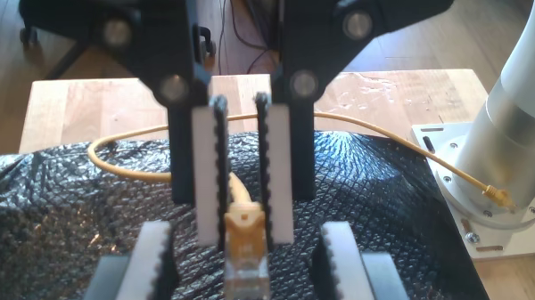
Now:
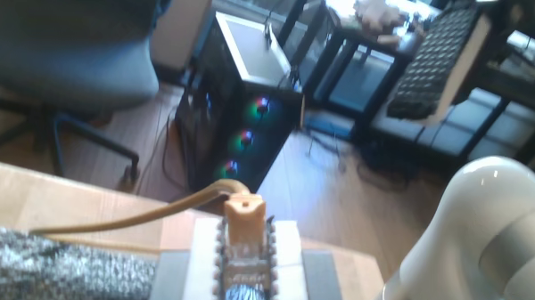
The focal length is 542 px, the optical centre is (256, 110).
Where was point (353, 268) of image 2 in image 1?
[450, 84]
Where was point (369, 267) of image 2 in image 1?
[468, 79]
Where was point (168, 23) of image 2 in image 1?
out of view
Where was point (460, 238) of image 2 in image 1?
out of view
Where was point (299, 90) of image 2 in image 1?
out of view
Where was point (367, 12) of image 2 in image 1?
out of view
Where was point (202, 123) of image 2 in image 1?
out of view
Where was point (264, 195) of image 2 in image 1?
hidden
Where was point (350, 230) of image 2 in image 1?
[444, 42]
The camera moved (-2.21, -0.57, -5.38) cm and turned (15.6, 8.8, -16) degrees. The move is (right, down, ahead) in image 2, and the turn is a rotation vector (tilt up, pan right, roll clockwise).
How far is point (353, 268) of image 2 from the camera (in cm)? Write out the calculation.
Match in image 1: (450, 84)
Lens distortion: small
Corrected for the turn = (450, 84) rotated by (-15.6, -8.8, 16) degrees = (345, 273)
Parallax in x = 345 - 353 = -8 px, too small to triangulate
Depth by eye ≈ 79.5 cm
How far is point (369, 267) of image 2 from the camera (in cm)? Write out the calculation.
Match in image 1: (468, 79)
Lens distortion: small
Corrected for the turn = (468, 79) rotated by (-15.6, -8.8, 16) degrees = (363, 273)
Parallax in x = 363 - 369 = -6 px, too small to triangulate
Depth by eye ≈ 81.3 cm
